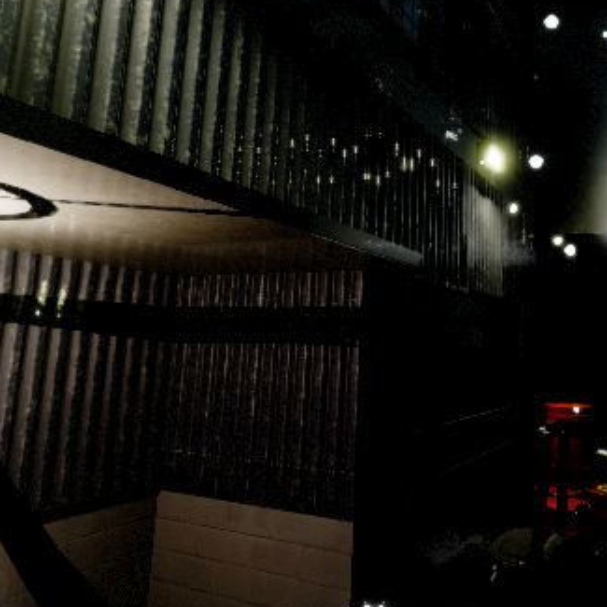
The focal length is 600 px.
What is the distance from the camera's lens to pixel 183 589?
5.58 m

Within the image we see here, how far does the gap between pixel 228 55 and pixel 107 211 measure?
3.90 feet

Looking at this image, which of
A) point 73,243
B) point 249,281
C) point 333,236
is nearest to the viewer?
point 333,236

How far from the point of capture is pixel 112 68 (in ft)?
9.46

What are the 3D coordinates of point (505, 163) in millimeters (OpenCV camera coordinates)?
(2952, -2054, 8187)

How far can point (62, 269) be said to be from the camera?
503cm

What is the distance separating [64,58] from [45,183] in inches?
22.4

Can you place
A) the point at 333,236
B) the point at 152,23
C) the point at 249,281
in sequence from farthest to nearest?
1. the point at 249,281
2. the point at 333,236
3. the point at 152,23

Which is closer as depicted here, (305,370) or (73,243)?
(73,243)

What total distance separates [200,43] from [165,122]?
1.81ft

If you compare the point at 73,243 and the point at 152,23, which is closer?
the point at 152,23

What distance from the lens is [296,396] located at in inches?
201

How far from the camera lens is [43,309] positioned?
194 inches

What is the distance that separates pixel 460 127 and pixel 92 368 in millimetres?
4551

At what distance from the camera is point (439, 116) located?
20.2 feet

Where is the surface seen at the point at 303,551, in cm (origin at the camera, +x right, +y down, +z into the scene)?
(5, 189, 493)

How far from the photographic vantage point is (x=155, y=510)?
5.84 meters

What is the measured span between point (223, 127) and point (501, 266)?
18.3 ft

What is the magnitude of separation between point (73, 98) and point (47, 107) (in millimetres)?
135

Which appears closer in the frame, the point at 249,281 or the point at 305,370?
the point at 305,370

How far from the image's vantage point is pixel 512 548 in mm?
5167

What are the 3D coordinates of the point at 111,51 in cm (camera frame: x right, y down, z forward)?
(-86, -118, 287)

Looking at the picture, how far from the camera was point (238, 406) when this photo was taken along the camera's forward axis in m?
5.43
